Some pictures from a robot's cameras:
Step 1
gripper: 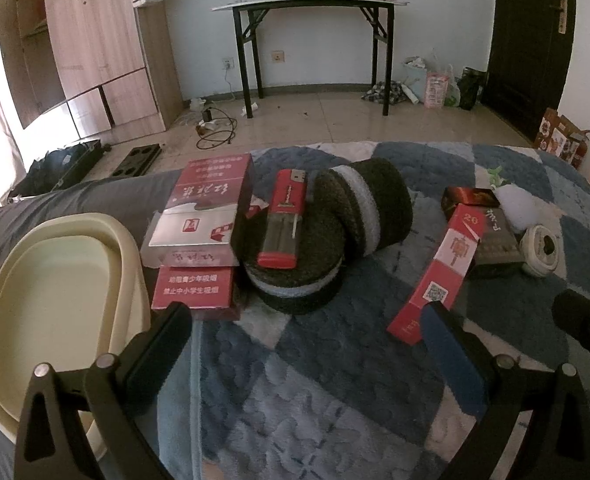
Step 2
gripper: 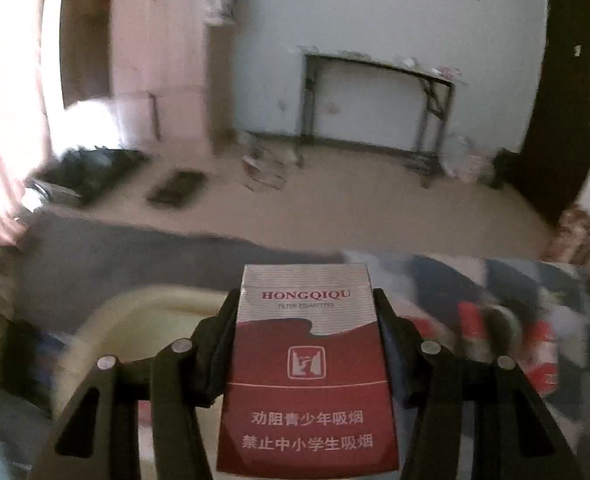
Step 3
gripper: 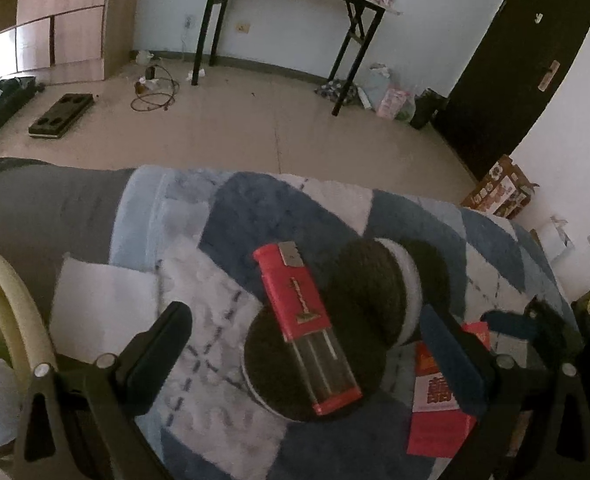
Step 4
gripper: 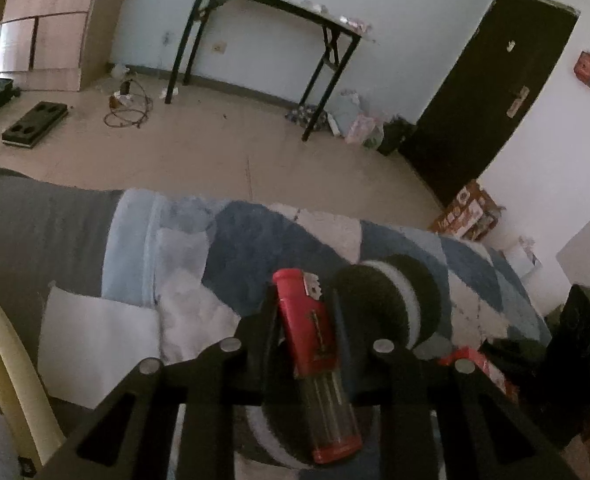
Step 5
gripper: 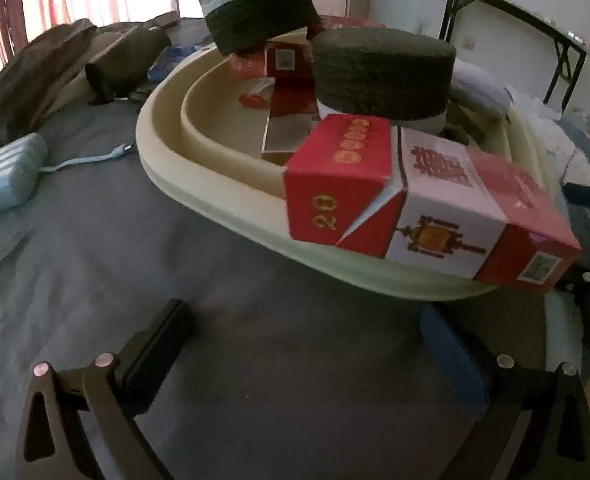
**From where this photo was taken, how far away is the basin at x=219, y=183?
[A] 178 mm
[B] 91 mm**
B

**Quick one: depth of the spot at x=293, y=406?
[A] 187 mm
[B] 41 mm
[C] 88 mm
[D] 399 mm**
C

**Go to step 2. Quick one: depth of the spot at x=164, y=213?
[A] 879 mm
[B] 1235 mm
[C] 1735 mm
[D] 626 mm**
B

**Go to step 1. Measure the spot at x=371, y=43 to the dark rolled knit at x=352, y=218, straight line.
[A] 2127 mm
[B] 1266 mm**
A

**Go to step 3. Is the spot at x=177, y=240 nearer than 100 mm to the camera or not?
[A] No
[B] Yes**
A

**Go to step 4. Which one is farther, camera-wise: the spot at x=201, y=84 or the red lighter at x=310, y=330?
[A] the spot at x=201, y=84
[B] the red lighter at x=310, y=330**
A

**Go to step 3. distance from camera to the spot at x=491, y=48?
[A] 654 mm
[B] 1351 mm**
B

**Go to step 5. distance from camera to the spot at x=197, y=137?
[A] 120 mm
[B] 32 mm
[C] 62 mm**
A

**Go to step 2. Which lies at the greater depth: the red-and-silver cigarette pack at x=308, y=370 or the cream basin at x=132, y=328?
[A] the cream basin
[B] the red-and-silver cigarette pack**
A

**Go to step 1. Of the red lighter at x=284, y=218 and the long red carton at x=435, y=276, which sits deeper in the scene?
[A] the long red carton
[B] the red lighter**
B

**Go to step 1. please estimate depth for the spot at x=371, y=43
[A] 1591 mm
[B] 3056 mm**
A

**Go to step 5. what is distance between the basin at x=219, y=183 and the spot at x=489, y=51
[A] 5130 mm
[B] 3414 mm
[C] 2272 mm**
C

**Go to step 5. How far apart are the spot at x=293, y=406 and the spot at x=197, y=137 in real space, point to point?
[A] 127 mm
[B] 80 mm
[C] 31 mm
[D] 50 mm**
A

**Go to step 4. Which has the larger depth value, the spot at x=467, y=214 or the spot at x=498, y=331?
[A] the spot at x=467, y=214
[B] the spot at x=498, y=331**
A

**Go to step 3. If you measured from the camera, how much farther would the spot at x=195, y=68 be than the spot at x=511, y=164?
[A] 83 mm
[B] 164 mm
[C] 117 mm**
B

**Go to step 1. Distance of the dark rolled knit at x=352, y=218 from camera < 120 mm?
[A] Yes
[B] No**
B

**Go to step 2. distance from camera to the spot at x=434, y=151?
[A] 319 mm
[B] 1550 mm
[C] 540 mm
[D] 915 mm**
B

